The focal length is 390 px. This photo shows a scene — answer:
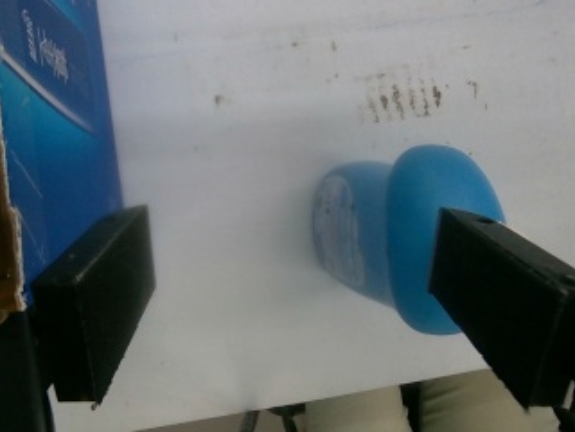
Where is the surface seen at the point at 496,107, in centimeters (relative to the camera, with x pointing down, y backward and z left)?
(-9.2, -34.5, -17.6)

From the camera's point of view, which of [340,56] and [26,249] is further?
[340,56]

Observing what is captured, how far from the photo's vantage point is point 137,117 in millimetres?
298

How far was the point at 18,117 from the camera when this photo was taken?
15.1cm

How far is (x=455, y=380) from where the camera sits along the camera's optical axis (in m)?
0.52

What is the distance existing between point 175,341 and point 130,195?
124 millimetres

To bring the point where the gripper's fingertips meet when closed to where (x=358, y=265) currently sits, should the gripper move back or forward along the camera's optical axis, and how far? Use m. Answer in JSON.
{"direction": "forward", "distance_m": 0.103}

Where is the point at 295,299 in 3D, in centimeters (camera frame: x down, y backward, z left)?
(6.9, -32.6, -0.6)

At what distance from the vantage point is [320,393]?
0.33 meters

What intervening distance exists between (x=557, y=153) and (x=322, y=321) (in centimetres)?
24.9

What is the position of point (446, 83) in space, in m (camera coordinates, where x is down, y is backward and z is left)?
(-0.110, -0.337, -0.132)

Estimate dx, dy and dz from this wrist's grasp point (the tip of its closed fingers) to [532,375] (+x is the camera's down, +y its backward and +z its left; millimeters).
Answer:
(22, 37, -46)

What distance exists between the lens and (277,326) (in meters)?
0.33

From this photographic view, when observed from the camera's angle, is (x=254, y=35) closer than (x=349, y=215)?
No

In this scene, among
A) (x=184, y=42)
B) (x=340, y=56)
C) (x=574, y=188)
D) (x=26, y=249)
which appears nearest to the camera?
(x=26, y=249)

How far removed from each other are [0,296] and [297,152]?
22.8 centimetres

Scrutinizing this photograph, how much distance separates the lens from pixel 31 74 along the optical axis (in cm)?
16.7

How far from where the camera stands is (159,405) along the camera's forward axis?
0.31 meters

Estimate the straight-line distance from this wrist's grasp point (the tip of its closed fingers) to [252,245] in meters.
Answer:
0.21

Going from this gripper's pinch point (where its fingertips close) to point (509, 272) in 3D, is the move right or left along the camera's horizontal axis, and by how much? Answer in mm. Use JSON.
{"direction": "right", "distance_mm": 45}

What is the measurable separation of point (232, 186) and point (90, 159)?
112 mm

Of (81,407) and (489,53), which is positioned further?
(489,53)

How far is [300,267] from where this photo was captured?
1.068 feet

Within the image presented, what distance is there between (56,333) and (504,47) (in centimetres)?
39.1

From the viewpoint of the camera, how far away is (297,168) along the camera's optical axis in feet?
1.05

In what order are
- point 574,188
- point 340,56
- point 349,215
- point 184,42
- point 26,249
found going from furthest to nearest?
point 574,188 → point 340,56 → point 184,42 → point 349,215 → point 26,249

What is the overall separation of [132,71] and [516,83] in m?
0.32
